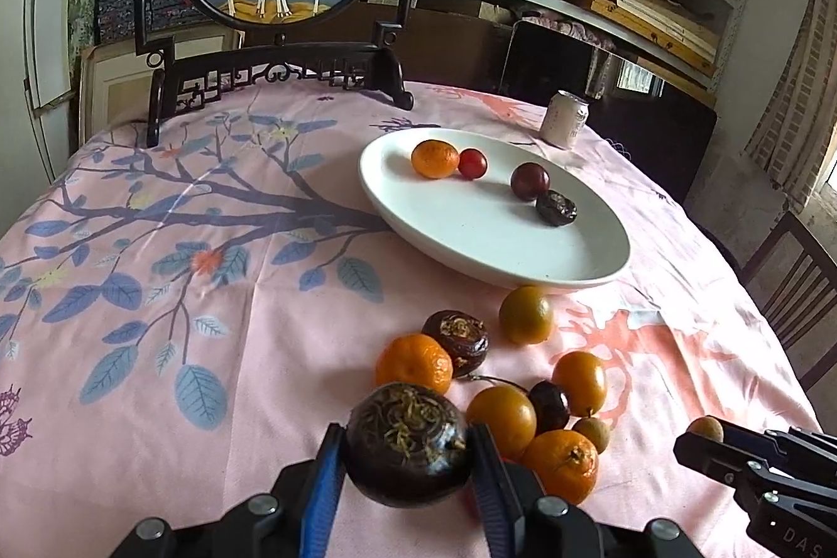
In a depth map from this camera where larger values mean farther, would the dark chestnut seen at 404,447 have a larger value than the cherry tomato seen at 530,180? no
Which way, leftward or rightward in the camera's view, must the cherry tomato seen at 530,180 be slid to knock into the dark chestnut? leftward
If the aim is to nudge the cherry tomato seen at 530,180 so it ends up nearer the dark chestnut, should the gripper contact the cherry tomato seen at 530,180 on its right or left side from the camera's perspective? right
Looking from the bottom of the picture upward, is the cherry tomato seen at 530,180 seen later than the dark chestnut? yes
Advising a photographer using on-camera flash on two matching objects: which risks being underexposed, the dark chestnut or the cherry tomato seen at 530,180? the cherry tomato
